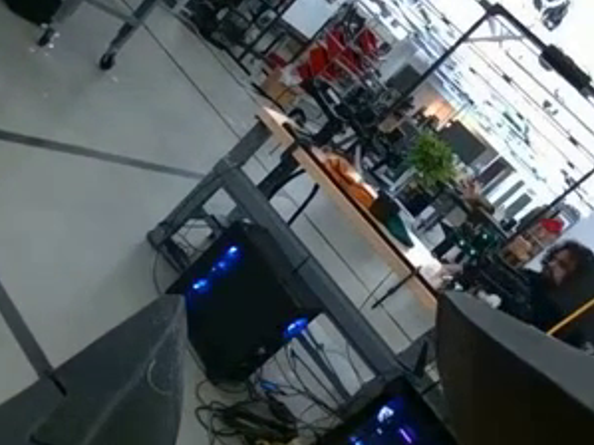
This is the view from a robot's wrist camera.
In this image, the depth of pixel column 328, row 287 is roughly 2.48 meters.
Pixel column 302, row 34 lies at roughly 4.88 meters from the camera.
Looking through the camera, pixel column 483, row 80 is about 3.86 meters away.
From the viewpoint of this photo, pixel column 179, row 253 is 2.91 meters away.
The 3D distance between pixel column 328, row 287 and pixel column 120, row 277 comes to 0.83 meters.
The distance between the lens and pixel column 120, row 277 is 2.54 meters.
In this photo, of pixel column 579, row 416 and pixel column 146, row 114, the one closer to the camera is pixel column 579, row 416.
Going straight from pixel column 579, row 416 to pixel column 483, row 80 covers 4.04 meters.
